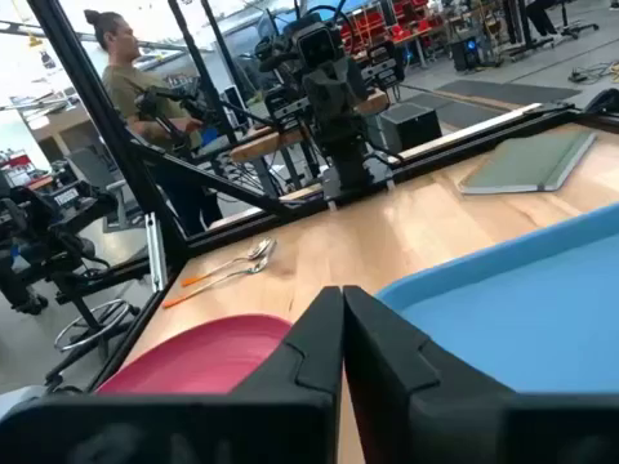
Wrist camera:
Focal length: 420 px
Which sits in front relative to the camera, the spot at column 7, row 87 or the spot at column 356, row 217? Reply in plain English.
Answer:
Should be the spot at column 356, row 217.
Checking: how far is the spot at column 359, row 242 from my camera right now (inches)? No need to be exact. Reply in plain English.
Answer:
The camera is 23 inches from the spot at column 359, row 242.
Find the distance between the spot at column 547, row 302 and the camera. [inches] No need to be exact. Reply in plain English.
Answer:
It's roughly 13 inches from the lens.
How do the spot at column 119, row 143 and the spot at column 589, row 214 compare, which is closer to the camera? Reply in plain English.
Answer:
The spot at column 589, row 214 is nearer the lens.
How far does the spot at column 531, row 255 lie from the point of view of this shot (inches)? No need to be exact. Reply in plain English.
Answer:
16 inches from the camera.
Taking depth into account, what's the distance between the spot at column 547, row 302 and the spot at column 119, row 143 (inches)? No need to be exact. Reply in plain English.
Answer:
Estimated: 27 inches.
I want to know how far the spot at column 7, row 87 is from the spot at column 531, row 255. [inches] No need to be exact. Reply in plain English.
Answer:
Estimated: 221 inches.
